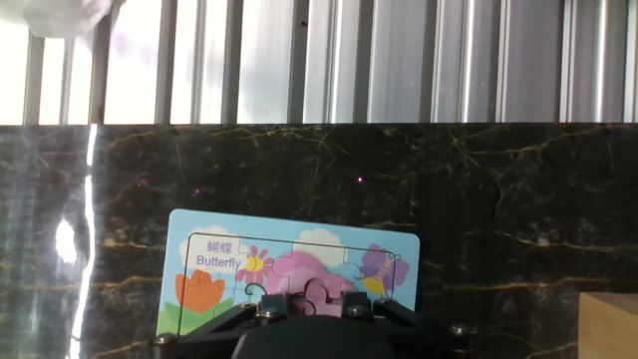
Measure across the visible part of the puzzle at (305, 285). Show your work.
True span ≈ 14.7 cm
Edge pixels: (165, 271), (415, 296)
Span in pixels = sqrt((415 - 165)^2 + (296 - 271)^2) = 251 px
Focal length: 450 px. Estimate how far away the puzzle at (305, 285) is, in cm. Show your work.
Distance from the camera = focal length * true span / span in pixels = 450 * 14.7 / 251 = 26.4 cm
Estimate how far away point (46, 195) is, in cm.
27.0
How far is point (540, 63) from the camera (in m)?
0.273
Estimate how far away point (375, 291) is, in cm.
26.4
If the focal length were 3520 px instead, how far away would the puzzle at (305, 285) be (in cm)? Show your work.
Distance from the camera = focal length * true span / span in pixels = 3520 * 14.7 / 251 = 206.2 cm
